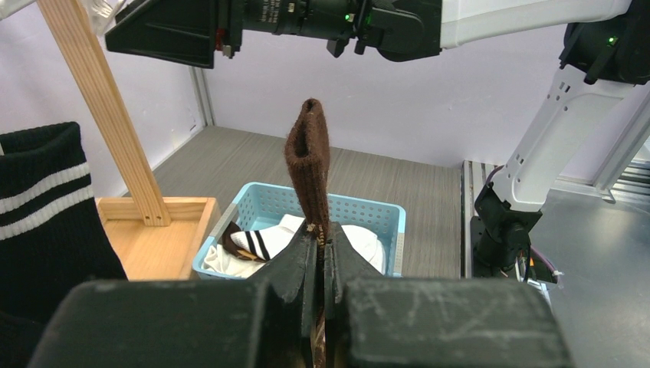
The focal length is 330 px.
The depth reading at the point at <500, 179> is 49.2 centimetres.
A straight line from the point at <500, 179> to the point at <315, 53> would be 49.9 centimetres long.
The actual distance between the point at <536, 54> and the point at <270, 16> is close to 59.9 centimetres.
